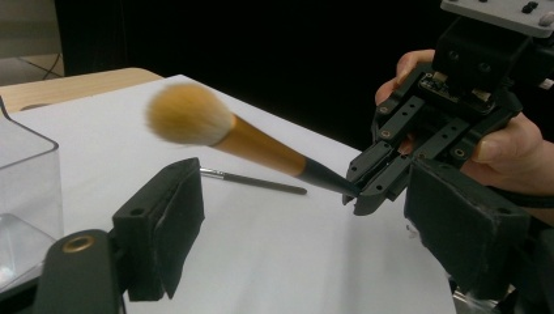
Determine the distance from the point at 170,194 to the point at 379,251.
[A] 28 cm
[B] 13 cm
[A]
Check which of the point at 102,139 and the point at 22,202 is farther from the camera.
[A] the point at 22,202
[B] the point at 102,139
[B]
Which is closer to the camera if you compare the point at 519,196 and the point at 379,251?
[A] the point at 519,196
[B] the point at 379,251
[A]
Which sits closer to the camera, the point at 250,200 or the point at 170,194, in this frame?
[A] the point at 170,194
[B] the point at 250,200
[A]
